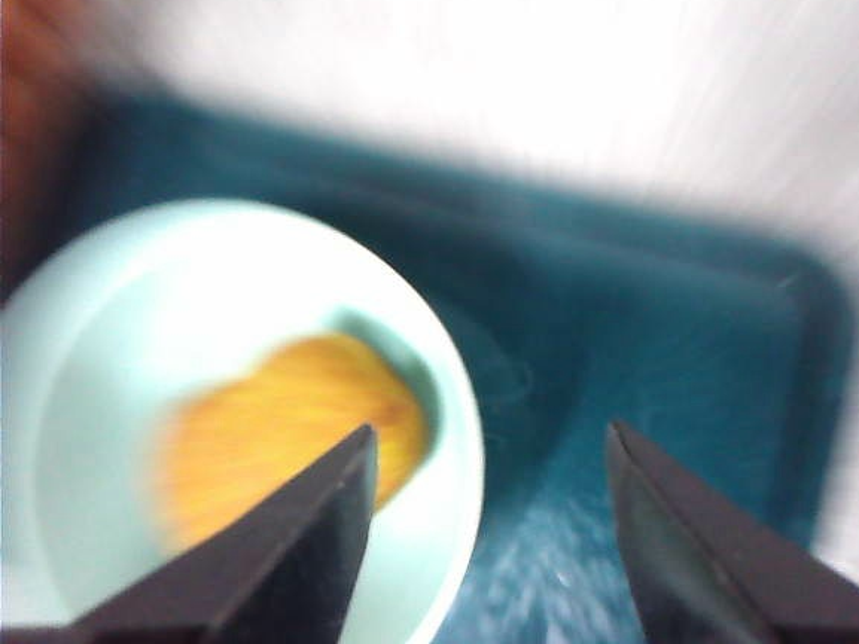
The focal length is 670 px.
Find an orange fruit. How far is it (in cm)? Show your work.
Position in the image: (283, 429)
Edges: (155, 461), (421, 407)
Size in the image = √((421 − 155)² + (461 − 407)²) = 271 px
Real size ≈ 6.9 cm
Distance = focal length × real size / size in the image = 670 × 6.9 / 271 = 17.1 cm
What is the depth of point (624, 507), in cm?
10.7
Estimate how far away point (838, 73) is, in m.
0.206
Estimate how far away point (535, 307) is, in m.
0.206
